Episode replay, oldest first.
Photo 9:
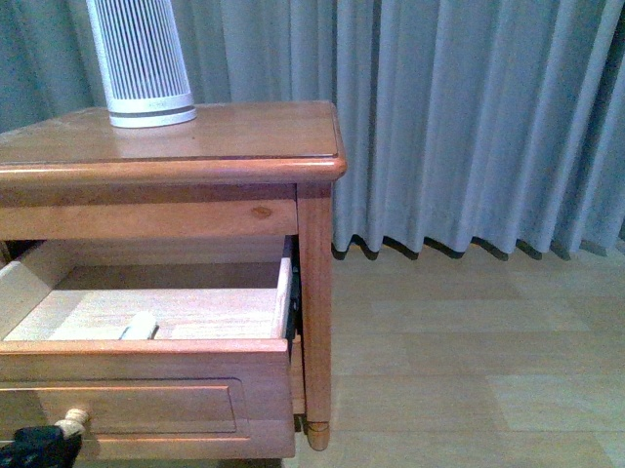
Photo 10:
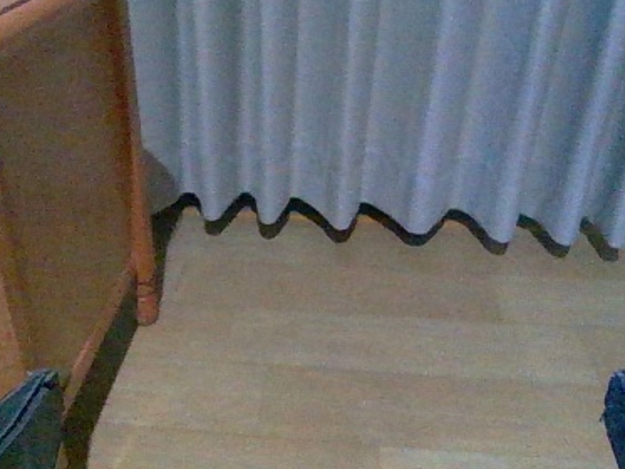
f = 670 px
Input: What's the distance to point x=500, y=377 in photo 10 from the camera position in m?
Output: 0.90
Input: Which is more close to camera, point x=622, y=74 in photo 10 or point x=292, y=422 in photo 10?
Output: point x=292, y=422 in photo 10
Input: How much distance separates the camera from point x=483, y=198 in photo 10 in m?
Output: 1.11
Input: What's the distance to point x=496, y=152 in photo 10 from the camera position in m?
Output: 1.06
